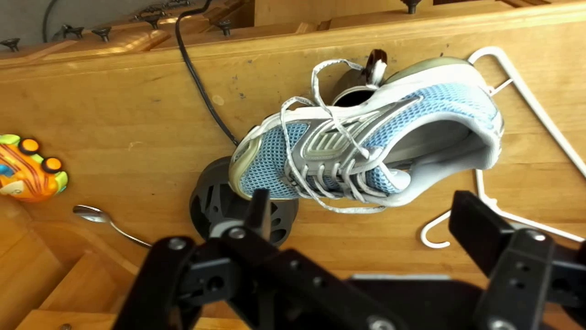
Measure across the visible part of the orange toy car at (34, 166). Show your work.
Actual span ~ 10.5 cm
Edge pixels: (34, 140), (34, 202)
Span in the image = 202 - 140 = 62 px
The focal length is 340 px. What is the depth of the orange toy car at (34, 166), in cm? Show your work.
Distance from the camera = focal length * actual span / span in the image = 340 * 10.5 / 62 = 57.6 cm
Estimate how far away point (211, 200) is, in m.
0.48
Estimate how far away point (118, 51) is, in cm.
50.4
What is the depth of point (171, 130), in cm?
50.9
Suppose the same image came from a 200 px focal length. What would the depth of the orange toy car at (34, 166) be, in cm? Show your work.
Distance from the camera = focal length * actual span / span in the image = 200 * 10.5 / 62 = 33.9 cm
